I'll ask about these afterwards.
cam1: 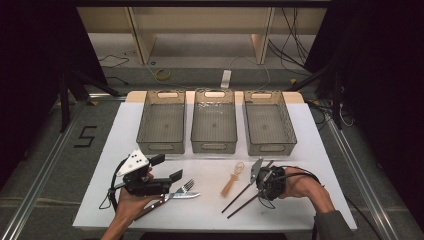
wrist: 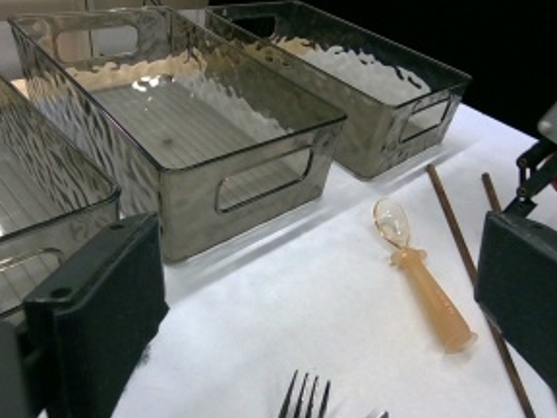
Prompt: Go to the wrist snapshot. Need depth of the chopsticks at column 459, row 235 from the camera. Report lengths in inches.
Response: About 13.4 in.

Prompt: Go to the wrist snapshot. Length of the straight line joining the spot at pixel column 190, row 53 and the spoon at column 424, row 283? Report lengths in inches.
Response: About 12.9 in.

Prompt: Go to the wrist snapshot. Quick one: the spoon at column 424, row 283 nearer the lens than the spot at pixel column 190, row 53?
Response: Yes.

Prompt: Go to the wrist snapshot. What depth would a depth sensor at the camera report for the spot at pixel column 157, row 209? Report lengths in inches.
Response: About 9.8 in.

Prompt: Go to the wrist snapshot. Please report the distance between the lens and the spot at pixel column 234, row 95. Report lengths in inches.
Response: About 16.0 in.

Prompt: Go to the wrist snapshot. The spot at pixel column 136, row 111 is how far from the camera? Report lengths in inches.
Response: About 16.3 in.

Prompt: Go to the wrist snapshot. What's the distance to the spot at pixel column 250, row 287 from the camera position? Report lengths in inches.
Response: About 10.7 in.

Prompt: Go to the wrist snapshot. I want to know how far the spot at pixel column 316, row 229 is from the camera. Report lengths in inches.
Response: About 12.7 in.

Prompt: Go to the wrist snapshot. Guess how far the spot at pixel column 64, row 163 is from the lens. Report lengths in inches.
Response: About 9.8 in.

